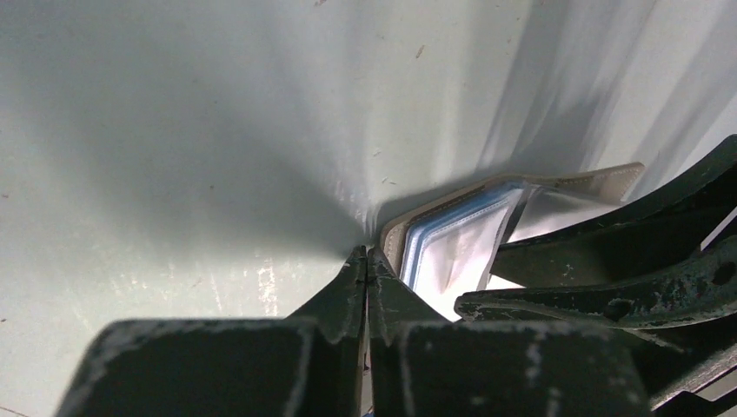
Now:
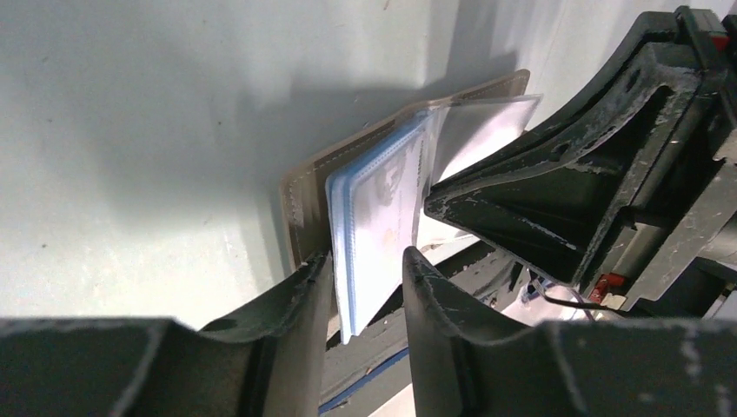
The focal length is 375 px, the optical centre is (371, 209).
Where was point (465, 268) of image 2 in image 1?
hidden
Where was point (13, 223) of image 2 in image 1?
out of view
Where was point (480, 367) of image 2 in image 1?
on the gripper
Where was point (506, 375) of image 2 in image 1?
on the gripper
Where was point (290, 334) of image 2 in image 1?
on the gripper
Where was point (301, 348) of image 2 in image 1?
on the gripper
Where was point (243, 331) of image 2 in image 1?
on the gripper
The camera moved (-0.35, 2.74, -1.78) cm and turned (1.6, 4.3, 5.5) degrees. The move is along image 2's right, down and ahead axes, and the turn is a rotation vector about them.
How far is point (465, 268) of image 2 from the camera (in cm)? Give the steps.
Match in image 1: hidden, so can't triangulate
Depth ≈ 29.5 cm
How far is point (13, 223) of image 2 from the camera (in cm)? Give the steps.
Match in image 1: out of view, so can't triangulate
Depth ≈ 9.1 cm
